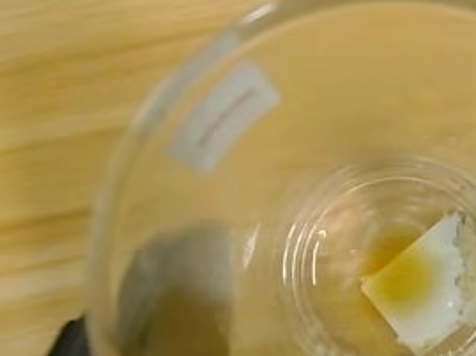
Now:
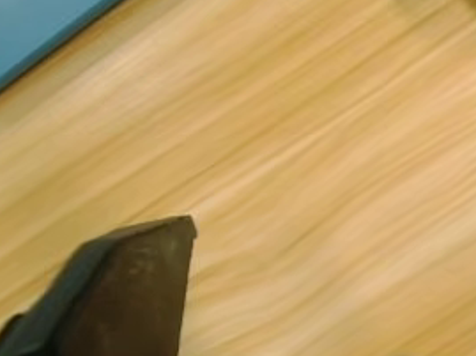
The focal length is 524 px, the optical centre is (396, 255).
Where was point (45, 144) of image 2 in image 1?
out of view
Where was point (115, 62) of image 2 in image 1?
out of view
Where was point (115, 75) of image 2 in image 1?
out of view
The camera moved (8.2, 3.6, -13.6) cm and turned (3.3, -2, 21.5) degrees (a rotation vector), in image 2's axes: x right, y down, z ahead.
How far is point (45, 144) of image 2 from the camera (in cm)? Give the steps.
Same point in image 1: out of view, so can't triangulate
Estimated depth ≈ 28.9 cm
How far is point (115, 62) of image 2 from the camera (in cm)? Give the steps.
Same point in image 1: out of view, so can't triangulate
Estimated depth ≈ 29.0 cm
